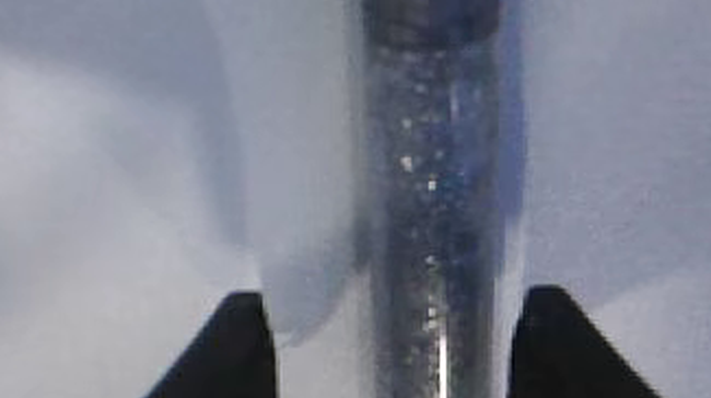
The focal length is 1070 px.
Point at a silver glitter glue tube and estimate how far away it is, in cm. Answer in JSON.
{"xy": [429, 5], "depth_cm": 10.4}
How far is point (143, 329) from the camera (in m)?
0.135
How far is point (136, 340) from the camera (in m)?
0.136
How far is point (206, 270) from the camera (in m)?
0.131
